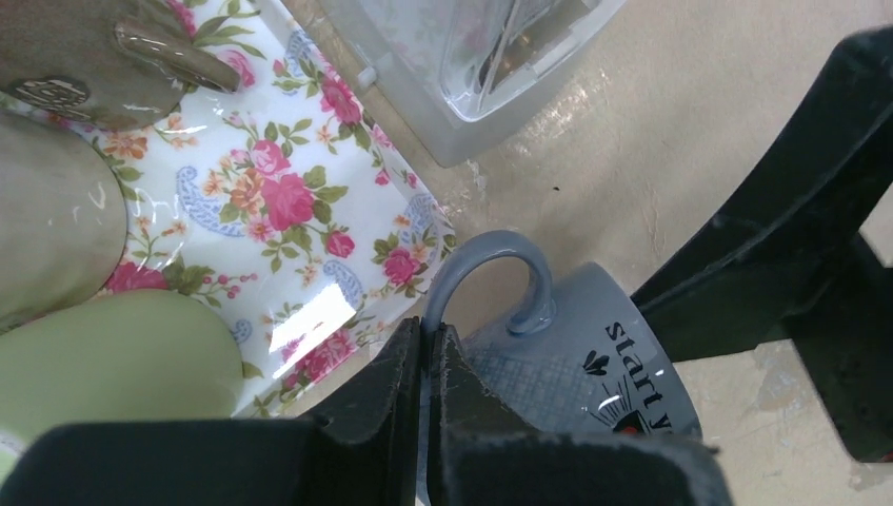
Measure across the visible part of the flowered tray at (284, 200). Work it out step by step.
True size ≈ 13.9 cm
Opposite edges: (109, 279), (356, 101)
Size in pixels = √((356 - 109)² + (279 - 101)²) = 304 px
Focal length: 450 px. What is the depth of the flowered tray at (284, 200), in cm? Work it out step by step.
Distance = focal length · true size / size in pixels = 450 · 13.9 / 304 = 20.6 cm
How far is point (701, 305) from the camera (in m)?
0.127
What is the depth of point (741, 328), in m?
0.137
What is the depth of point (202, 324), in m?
0.198
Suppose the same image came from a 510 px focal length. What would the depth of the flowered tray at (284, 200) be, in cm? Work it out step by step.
Distance = focal length · true size / size in pixels = 510 · 13.9 / 304 = 23.3 cm
